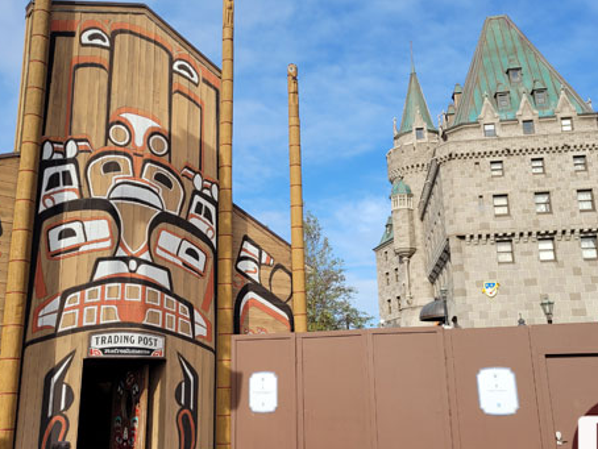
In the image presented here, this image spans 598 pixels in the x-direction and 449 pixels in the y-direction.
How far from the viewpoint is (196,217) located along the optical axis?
14439mm

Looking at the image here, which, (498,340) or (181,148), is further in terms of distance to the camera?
(181,148)

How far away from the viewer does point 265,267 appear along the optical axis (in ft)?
54.3

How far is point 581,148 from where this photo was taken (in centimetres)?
3149

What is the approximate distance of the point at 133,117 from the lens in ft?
44.0

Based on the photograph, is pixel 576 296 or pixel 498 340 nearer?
pixel 498 340

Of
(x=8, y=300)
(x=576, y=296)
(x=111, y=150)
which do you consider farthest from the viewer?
(x=576, y=296)

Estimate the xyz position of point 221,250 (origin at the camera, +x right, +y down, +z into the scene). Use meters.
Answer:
(-2.06, 0.70, 14.86)

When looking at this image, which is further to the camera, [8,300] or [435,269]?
[435,269]

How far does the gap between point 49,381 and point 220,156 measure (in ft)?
24.2

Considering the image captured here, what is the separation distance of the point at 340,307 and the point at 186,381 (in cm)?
2074

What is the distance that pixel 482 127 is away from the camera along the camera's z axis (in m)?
32.8

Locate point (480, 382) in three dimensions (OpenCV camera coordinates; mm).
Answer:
(3884, 3391, 11920)

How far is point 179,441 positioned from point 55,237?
5.41 metres

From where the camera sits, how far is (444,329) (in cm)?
1237

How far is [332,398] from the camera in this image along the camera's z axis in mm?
12941

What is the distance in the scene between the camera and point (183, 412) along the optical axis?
13001 mm

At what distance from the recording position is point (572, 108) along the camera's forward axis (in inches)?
1280

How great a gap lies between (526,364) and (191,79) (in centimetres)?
1096

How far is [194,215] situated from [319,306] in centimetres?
1976

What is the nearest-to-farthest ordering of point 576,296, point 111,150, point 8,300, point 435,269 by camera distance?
point 8,300 < point 111,150 < point 576,296 < point 435,269

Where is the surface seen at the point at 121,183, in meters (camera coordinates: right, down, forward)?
(-4.07, -0.94, 12.76)

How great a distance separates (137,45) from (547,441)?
1300 cm
